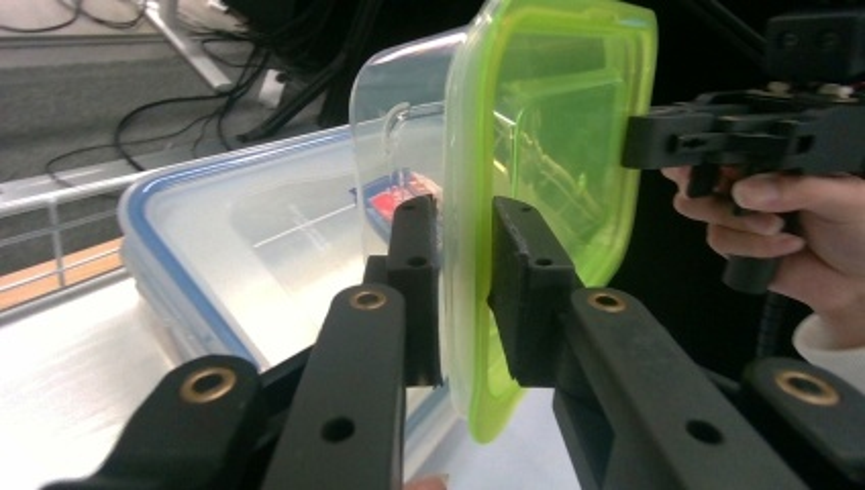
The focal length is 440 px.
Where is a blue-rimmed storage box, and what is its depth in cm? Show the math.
Position in the image: (192, 254)
Edge pixels: (140, 284), (358, 235)
Apparent size = sqrt((358 - 140)**2 + (284 - 235)**2) = 223 px
Real size ~ 7.3 cm
Depth = focal length * real size / apparent size = 440 * 7.3 / 223 = 14.4 cm
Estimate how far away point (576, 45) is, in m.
0.169
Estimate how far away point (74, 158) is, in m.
1.113
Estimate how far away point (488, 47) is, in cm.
9.5
